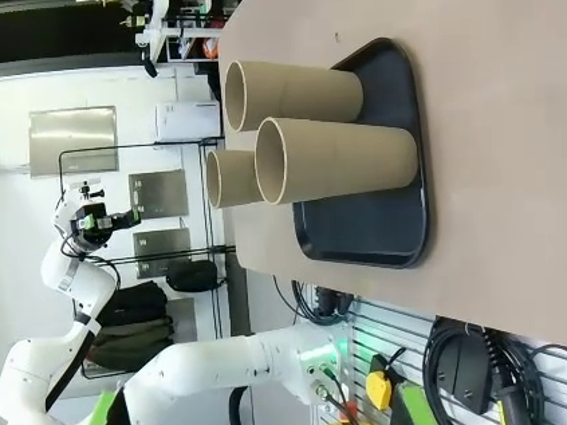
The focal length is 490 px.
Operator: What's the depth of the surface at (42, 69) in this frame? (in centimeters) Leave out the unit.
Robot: 394.6
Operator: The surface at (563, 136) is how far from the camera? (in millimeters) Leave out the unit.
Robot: 333
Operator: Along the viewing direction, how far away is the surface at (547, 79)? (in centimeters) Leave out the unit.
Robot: 34.1
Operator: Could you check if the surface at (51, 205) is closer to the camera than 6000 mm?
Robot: yes
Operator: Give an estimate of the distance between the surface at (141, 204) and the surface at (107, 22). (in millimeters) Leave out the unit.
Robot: 1860
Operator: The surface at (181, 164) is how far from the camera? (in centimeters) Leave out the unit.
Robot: 427.8
